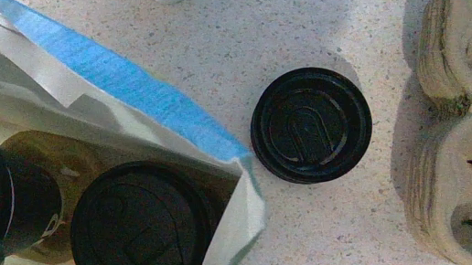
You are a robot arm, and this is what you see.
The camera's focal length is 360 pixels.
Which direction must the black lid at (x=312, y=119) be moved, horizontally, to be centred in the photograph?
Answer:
left
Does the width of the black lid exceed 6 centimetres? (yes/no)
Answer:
Yes
